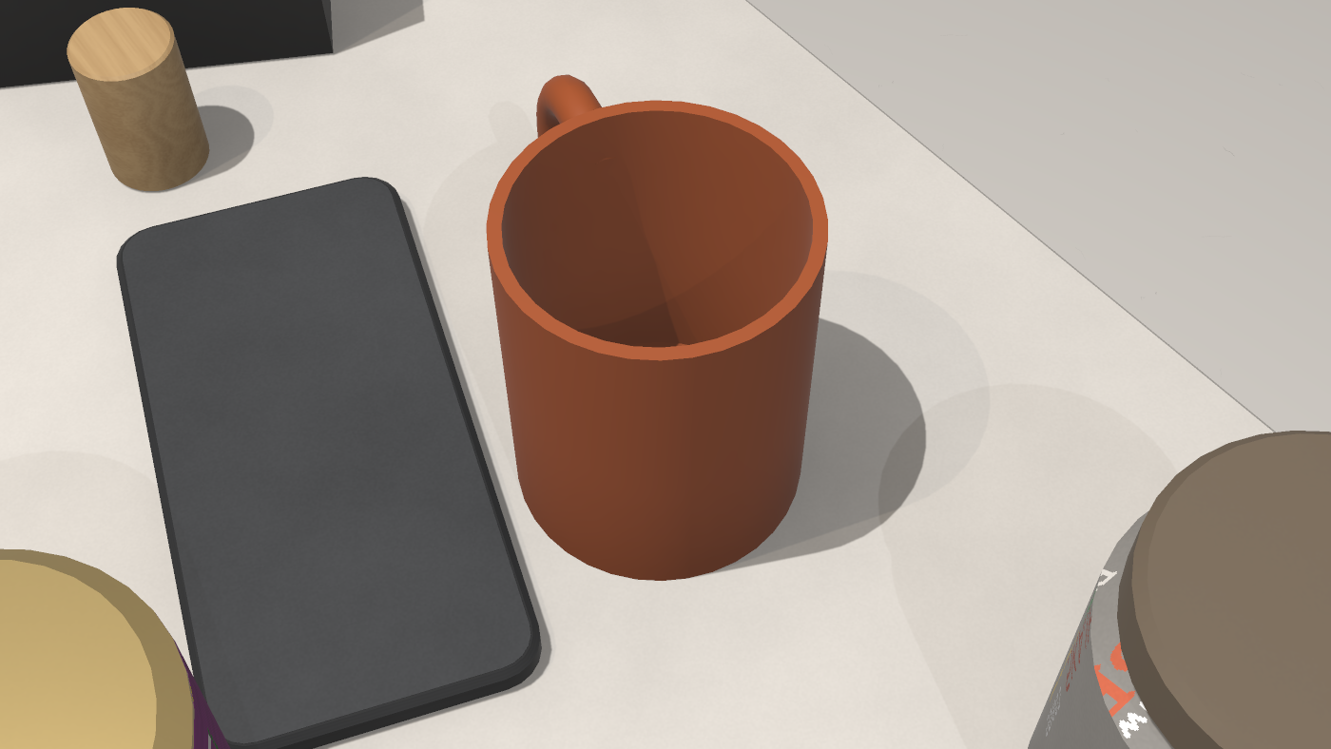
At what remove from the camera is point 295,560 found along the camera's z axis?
0.376 metres

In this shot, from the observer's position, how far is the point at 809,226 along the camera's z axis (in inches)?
13.35

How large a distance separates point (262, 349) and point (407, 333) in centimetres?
3.5

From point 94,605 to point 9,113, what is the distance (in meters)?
0.269

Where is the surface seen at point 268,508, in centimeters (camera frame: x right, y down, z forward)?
(-9.0, 3.0, 38.4)

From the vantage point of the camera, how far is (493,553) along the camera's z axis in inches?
14.84

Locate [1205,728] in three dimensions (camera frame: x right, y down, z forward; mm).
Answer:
(82, 54, 257)

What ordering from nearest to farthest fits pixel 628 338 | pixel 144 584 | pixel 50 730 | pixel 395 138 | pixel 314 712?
pixel 50 730
pixel 314 712
pixel 144 584
pixel 628 338
pixel 395 138

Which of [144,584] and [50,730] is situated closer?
[50,730]

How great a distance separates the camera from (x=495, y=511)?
383 mm

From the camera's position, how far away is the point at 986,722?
0.362 metres

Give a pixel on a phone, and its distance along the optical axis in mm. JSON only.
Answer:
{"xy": [319, 470], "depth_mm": 390}

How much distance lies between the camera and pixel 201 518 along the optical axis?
38.2 centimetres

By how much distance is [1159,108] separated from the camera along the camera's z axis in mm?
1554

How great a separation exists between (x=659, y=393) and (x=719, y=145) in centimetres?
6.3

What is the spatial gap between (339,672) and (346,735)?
13 mm

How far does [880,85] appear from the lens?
1.572 metres

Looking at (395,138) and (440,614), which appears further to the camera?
(395,138)
